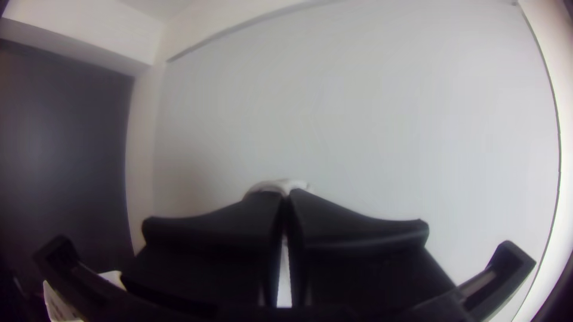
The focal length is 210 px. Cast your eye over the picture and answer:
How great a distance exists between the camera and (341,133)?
1.844 ft

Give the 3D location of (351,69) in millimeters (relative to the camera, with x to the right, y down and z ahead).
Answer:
(194, -202, 570)

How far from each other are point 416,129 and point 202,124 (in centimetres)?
79.3

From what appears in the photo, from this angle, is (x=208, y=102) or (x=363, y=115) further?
(x=208, y=102)

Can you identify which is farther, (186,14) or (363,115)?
(186,14)

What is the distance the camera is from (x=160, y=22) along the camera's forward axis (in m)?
1.19

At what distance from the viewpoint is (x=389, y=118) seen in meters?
0.51

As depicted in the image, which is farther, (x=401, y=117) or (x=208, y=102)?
(x=208, y=102)

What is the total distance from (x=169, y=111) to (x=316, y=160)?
83.5 cm

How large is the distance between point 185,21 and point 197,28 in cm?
23.6

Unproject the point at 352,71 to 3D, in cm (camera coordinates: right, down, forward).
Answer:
(19.4, -19.3, 56.7)

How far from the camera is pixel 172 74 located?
3.325 feet

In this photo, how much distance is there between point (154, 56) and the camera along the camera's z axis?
3.935ft

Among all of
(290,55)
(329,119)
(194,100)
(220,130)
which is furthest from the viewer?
(194,100)

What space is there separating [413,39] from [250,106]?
59.7 centimetres

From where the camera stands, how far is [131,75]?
50.31 inches

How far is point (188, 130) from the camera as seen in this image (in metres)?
0.86

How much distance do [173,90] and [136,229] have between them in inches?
41.48

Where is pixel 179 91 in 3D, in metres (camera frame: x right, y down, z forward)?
(-0.563, -0.237, 0.951)

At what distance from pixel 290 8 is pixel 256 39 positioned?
0.19 meters

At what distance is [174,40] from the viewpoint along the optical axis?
42.46 inches

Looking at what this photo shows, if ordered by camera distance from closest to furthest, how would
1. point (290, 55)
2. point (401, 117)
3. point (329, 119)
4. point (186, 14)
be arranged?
point (401, 117)
point (329, 119)
point (290, 55)
point (186, 14)

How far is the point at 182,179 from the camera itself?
2.788ft
